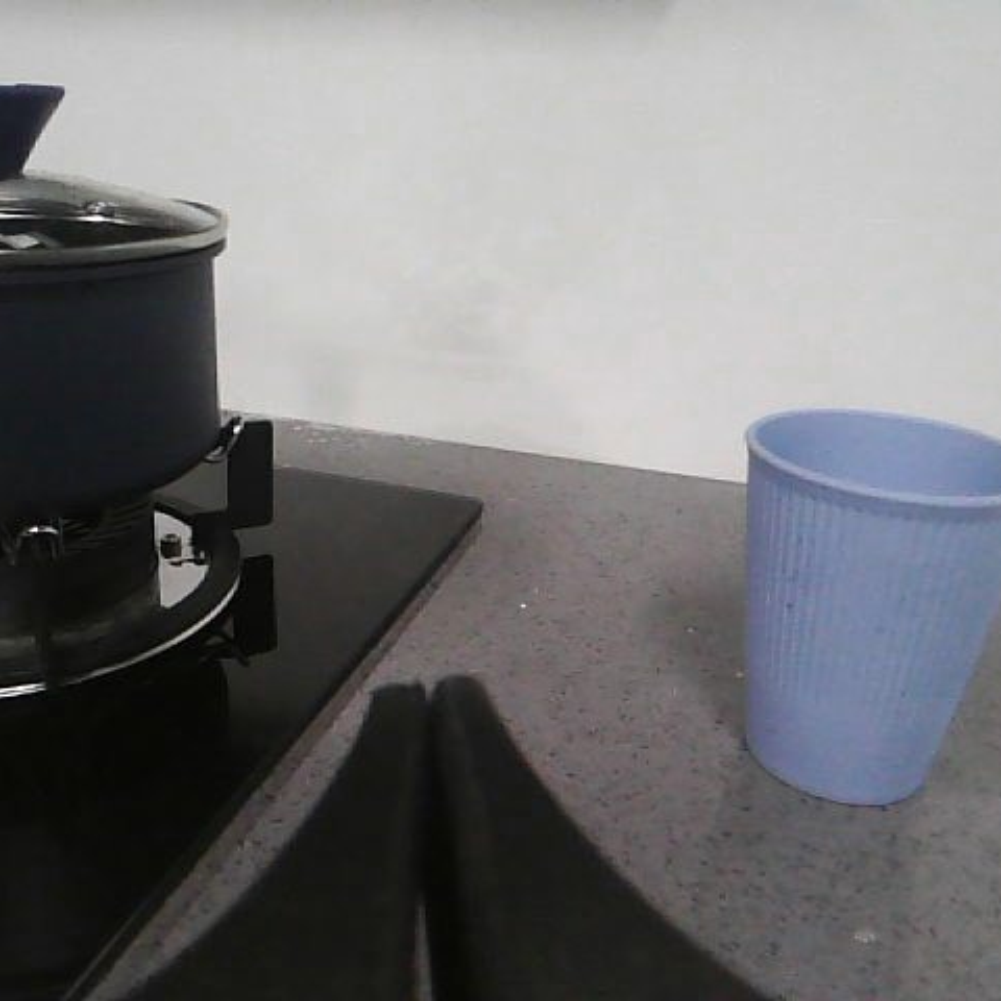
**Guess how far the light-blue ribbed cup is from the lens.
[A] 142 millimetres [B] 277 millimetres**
[B]

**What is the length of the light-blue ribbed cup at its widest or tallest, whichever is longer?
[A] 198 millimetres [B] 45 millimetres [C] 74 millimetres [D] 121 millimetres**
[D]

